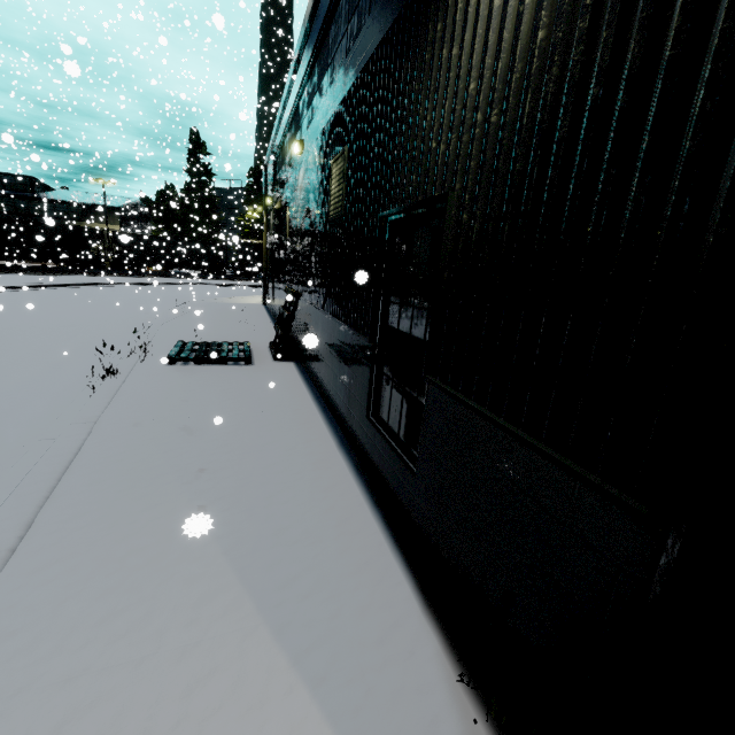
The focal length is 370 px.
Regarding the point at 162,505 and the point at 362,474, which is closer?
the point at 162,505

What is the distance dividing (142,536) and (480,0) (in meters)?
5.12

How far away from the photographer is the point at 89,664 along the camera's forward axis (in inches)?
93.3

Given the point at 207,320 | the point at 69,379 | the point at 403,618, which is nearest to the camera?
the point at 403,618

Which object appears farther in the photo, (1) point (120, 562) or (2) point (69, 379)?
(2) point (69, 379)

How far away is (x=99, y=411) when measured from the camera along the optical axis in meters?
5.95

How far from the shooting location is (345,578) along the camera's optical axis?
3.20 m

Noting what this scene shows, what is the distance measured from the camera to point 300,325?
1005 centimetres

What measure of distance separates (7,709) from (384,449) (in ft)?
10.8

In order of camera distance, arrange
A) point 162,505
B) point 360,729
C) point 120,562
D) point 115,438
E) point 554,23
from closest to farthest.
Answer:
1. point 554,23
2. point 360,729
3. point 120,562
4. point 162,505
5. point 115,438

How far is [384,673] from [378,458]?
7.27 feet

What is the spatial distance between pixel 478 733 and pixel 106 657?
94.6 inches

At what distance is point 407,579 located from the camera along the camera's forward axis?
3.23m

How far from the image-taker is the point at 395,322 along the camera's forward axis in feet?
14.2

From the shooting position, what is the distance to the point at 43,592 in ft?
9.28

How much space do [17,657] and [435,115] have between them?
4.98 m

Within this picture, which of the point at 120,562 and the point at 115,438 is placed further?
the point at 115,438

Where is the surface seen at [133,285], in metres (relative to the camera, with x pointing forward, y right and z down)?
(29.91, -19.02, -6.68)

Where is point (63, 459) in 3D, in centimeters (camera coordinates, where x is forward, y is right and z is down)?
(454, -375, 114)

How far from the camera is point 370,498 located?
14.2 feet

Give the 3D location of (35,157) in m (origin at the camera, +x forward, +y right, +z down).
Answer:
(8.41, -7.61, -4.80)

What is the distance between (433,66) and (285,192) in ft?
36.2

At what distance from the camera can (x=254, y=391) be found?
24.9 feet
